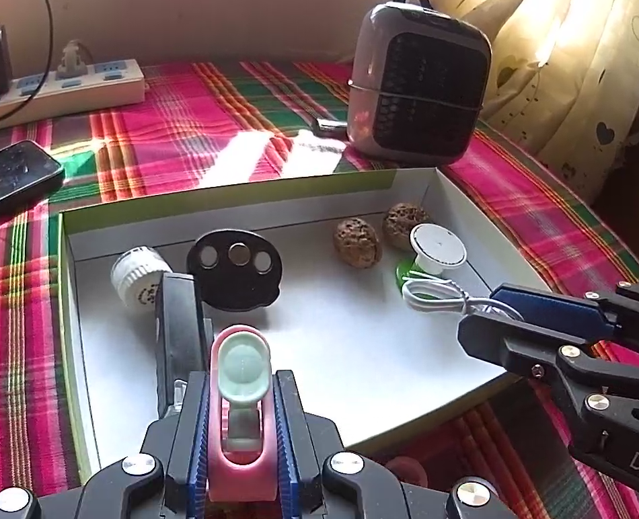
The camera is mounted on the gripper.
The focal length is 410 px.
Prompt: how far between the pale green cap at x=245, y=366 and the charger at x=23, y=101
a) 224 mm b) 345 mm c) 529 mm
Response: b

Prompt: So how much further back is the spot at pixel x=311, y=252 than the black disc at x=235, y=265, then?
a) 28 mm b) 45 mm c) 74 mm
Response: b

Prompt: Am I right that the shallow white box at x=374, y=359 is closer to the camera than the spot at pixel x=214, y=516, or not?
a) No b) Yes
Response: a

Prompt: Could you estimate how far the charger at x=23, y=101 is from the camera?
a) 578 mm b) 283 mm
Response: b

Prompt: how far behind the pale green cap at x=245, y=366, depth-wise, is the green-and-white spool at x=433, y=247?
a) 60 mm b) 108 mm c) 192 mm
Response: b

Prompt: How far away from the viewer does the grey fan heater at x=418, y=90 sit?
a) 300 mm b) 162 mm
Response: a

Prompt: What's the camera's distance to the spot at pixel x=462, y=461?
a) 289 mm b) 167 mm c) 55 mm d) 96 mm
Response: b

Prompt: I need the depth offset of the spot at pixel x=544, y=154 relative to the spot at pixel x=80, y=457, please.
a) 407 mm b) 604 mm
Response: b

